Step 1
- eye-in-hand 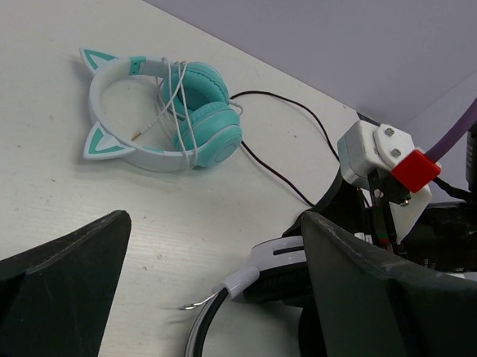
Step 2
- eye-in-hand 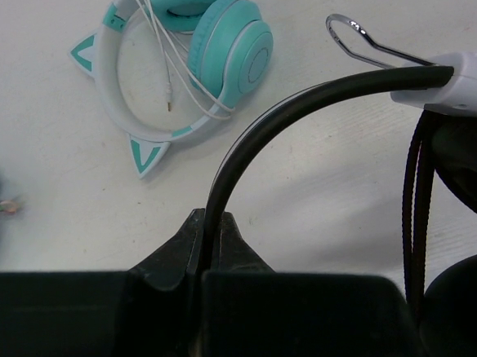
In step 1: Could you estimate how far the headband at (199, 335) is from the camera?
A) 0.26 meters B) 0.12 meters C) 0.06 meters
A)
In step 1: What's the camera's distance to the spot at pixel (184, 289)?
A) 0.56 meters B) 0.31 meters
B)
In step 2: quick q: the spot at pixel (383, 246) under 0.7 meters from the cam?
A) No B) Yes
B)
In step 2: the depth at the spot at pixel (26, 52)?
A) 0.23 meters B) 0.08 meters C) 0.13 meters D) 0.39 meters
D)
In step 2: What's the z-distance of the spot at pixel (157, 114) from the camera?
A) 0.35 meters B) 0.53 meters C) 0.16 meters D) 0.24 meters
A)
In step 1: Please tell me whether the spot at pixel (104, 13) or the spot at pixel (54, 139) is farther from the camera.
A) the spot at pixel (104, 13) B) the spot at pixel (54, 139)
A)
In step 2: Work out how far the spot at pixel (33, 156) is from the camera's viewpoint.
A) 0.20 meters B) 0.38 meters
B)
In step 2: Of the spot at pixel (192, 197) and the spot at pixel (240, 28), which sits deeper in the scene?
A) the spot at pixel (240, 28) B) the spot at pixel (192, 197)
B)
